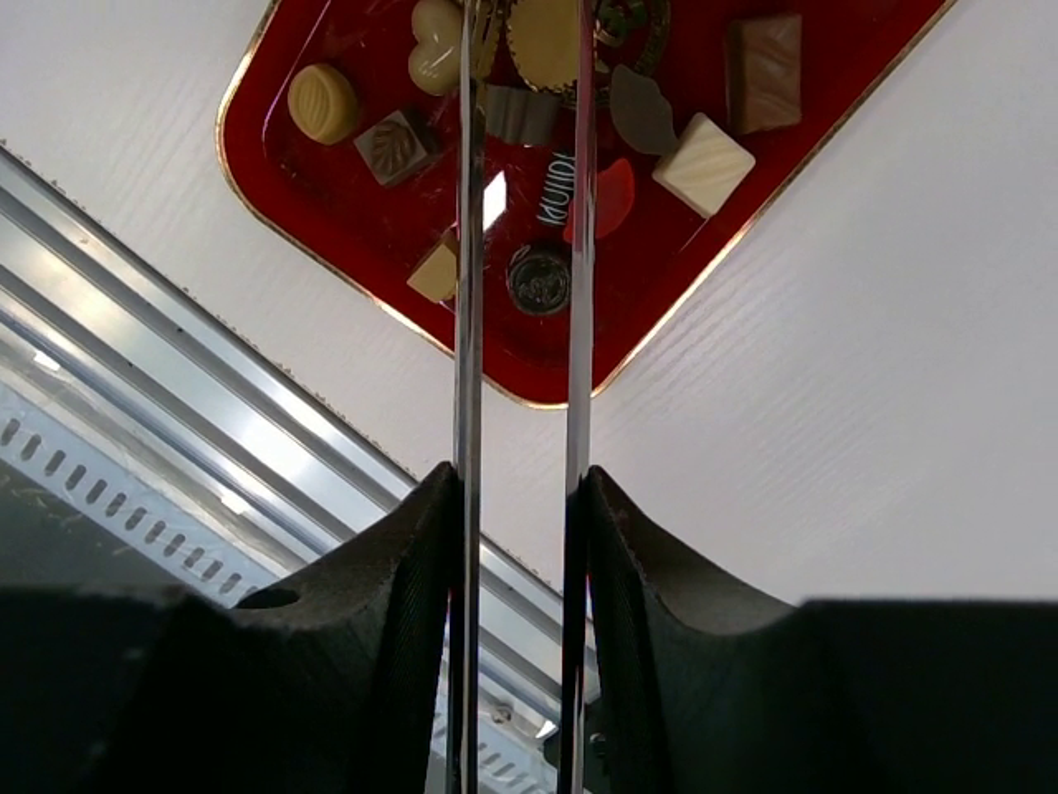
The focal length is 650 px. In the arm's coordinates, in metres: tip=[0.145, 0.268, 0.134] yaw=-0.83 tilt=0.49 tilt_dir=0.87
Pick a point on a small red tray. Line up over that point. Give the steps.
Small red tray: at (314, 191)
Where the gripper would land: (543, 332)
Gap right in the picture ≈ -0.087 m
Gap up in the picture ≈ 0.052 m
Picture right, in the arm's axes = (cos(yaw), sin(yaw)) = (cos(-0.83), sin(-0.83)) = (0.675, -0.738)
Picture up, in the arm's axes = (-sin(yaw), cos(yaw)) = (0.738, 0.675)
Move = gap right × picture right + gap up × picture up = -0.087 × (0.675, -0.738) + 0.052 × (0.738, 0.675) = (-0.020, 0.099) m
Target = tip + move = (0.145, 0.268) + (-0.020, 0.099) = (0.125, 0.367) m
Length of the move = √((-0.020)² + 0.099²) = 0.101 m
Lined up before the move (within 0.02 m)? 0.101 ≥ 0.02, so no
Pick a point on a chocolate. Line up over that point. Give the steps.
Chocolate: at (762, 45)
Where the gripper would land: (543, 332)
Gap right in the picture ≈ 0.067 m
Gap up in the picture ≈ 0.100 m
Picture right, in the arm's axes = (cos(yaw), sin(yaw)) = (cos(-0.83), sin(-0.83)) = (0.675, -0.738)
Picture up, in the arm's axes = (-sin(yaw), cos(yaw)) = (0.738, 0.675)
Move = gap right × picture right + gap up × picture up = 0.067 × (0.675, -0.738) + 0.100 × (0.738, 0.675) = (0.119, 0.018) m
Target = tip + move = (0.145, 0.268) + (0.119, 0.018) = (0.264, 0.286) m
Length of the move = √(0.119² + 0.018²) = 0.120 m
Lined up before the move (within 0.02 m)? 0.120 ≥ 0.02, so no
